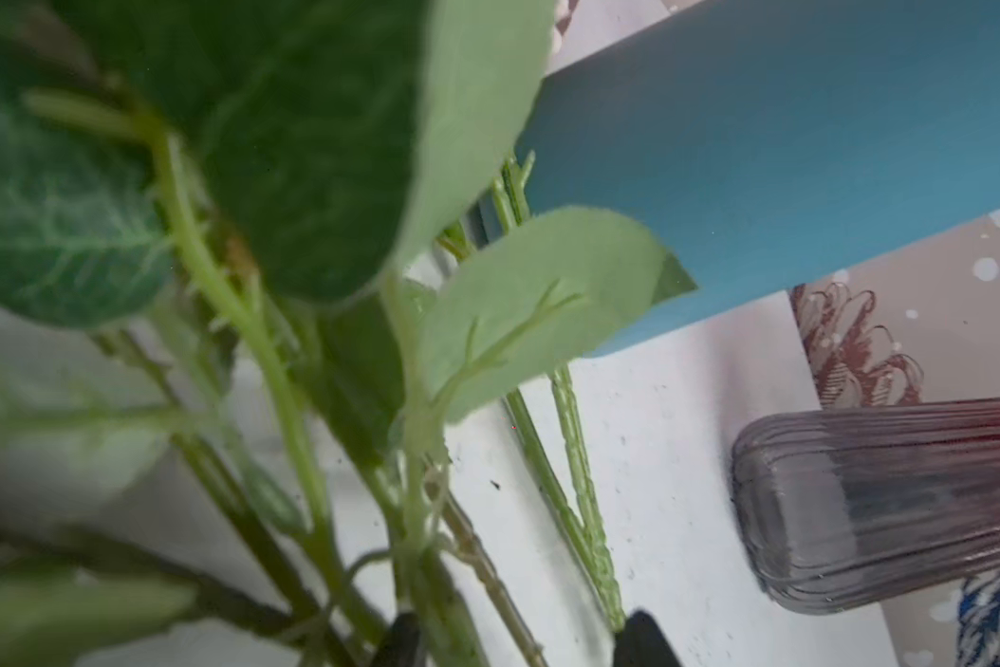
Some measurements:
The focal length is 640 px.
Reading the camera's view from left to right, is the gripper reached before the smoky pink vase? yes
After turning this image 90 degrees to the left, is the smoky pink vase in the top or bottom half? top
